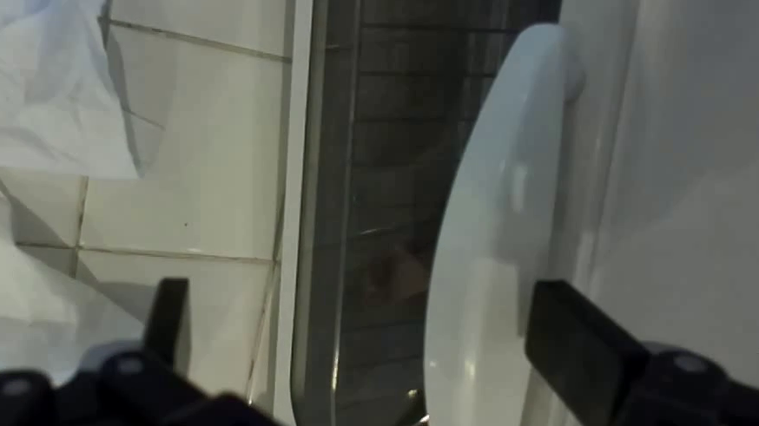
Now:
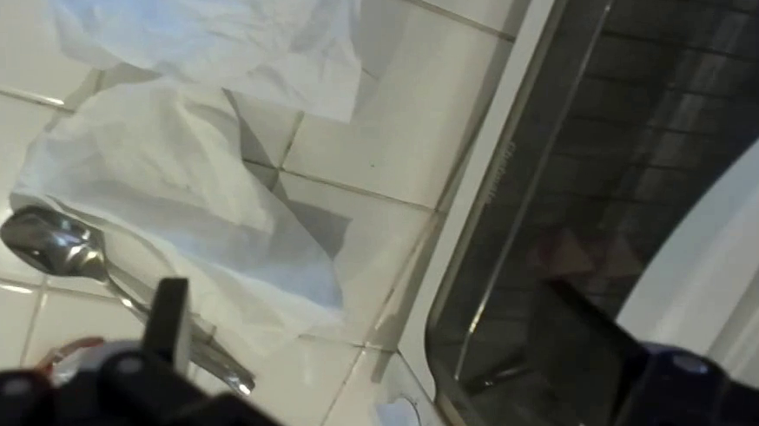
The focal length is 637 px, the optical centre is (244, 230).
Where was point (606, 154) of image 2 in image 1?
[422, 157]
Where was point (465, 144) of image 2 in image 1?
[284, 182]
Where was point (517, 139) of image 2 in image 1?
[320, 157]
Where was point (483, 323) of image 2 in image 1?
[351, 374]
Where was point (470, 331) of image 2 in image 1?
[333, 390]
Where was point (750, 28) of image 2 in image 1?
[519, 1]
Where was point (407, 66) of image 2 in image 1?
[193, 107]
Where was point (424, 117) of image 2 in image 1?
[229, 160]
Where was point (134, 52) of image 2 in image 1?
out of view
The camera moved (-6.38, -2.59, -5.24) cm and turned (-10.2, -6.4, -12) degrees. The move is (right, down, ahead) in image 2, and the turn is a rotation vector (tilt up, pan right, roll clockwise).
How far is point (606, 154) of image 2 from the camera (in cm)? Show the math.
Match in image 1: (422, 157)
Lens distortion: small
Without the rotation = (422, 157) rotated by (10.2, 6.4, 12) degrees = (533, 84)
Disparity in x = 533 − 606 = -73 px
Pixels from centre = 533 − 244 = 289 px
Depth = (focal length × move right − pixels from centre × move ahead) / disparity = (637 × (-6.38) − 289 × (-5.24)) / (-73) = (-4064.06 − (-1514.36)) / (-73) = -2549.7 / (-73) = 34.9 cm
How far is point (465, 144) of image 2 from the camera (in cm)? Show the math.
Match in image 1: (284, 182)
Lens distortion: small
Without the rotation = (284, 182) rotated by (10.2, 6.4, 12) degrees = (380, 82)
Disparity in x = 380 − 465 = -85 px
Pixels from centre = 380 − 244 = 136 px
Depth = (focal length × move right − pixels from centre × move ahead) / disparity = (637 × (-6.38) − 136 × (-5.24)) / (-85) = (-4064.06 − (-712.64)) / (-85) = -3351.42 / (-85) = 39.4 cm
